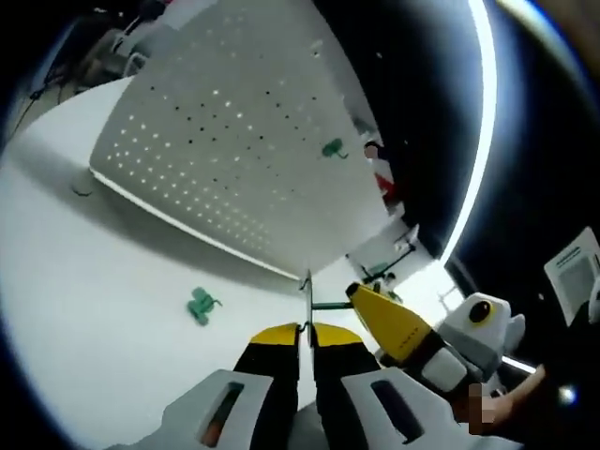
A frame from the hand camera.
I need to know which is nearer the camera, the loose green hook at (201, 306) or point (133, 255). point (133, 255)
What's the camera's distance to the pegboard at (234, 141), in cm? 26.9 centimeters
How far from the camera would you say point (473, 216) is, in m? 2.509 meters
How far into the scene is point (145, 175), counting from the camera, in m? 0.238 meters
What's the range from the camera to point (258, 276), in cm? 48.6 centimeters
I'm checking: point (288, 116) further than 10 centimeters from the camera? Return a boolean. true
